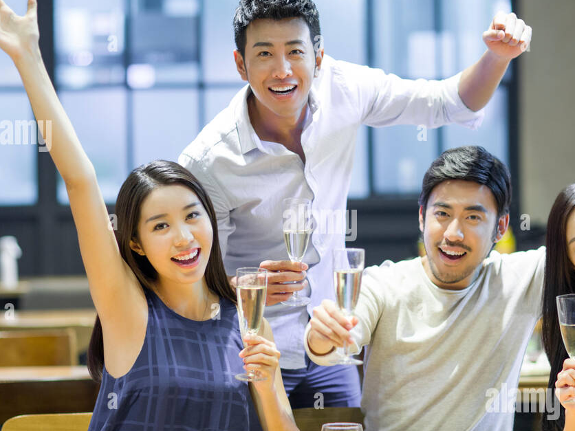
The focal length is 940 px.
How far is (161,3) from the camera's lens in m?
8.53

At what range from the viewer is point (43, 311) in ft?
20.5

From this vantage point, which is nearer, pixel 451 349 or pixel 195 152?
pixel 451 349

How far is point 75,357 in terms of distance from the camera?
3.92 meters

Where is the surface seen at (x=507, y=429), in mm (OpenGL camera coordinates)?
(537, -522, -2246)

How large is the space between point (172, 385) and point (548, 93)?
6.95 m

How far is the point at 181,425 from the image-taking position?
6.61 feet

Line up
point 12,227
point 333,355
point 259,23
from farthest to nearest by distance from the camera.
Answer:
1. point 12,227
2. point 259,23
3. point 333,355

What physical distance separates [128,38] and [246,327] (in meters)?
7.06

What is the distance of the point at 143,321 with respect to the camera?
6.74 ft

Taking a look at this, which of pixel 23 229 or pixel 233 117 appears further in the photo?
pixel 23 229

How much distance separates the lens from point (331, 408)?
90.3 inches

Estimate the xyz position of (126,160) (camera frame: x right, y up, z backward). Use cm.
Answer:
(-143, 49, -843)

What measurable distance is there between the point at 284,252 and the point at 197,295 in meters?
0.59

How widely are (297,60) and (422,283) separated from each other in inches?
26.2

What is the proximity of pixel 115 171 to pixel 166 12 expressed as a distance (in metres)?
1.49

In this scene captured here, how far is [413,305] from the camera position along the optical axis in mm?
2333

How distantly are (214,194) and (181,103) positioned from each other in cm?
594

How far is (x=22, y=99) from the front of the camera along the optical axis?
27.7ft

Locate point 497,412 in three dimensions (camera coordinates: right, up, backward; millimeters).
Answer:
(504, -472, -2214)

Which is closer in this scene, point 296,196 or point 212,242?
point 212,242

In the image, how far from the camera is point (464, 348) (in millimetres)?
2241

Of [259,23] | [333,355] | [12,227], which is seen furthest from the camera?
[12,227]
